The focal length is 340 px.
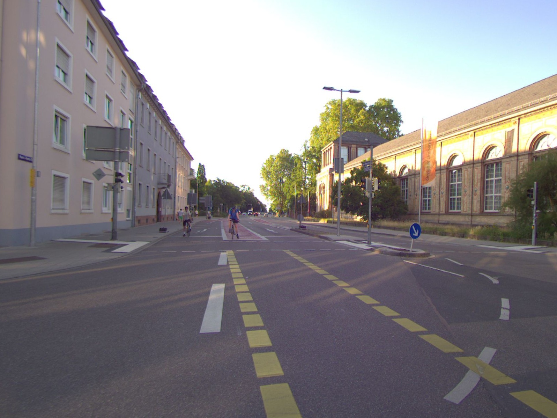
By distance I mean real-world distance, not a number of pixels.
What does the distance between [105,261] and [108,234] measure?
8144 millimetres

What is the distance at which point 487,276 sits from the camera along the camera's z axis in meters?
7.81

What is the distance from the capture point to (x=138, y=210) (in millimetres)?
30991

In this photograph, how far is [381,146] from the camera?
184 ft

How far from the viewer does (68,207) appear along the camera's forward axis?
55.2ft

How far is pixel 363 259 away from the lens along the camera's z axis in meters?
10.2

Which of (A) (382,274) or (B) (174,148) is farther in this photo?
(B) (174,148)

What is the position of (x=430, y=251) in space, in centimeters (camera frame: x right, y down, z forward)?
(585, 157, 1286)

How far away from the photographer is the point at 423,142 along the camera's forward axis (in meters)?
31.0

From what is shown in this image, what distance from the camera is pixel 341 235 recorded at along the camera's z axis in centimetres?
1896

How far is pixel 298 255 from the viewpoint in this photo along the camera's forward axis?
11153mm

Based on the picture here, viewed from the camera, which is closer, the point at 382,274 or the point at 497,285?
the point at 497,285

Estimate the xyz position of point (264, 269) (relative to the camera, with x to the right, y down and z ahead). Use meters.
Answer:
(-0.33, 1.44, 8.55)

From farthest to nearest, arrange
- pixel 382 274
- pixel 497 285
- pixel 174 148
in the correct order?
pixel 174 148 > pixel 382 274 > pixel 497 285

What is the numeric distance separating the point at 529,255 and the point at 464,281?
8.70 m

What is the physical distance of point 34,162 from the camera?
1353 centimetres

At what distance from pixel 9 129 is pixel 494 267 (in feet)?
52.4

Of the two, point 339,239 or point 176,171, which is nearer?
point 339,239

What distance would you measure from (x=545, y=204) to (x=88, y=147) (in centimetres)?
2580

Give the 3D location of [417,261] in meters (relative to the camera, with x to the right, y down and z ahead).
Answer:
(4.17, 1.50, 10.02)

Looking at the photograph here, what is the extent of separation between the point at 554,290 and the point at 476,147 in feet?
94.8

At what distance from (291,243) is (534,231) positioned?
15.5m

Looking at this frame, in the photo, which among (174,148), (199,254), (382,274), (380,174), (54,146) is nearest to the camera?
(382,274)
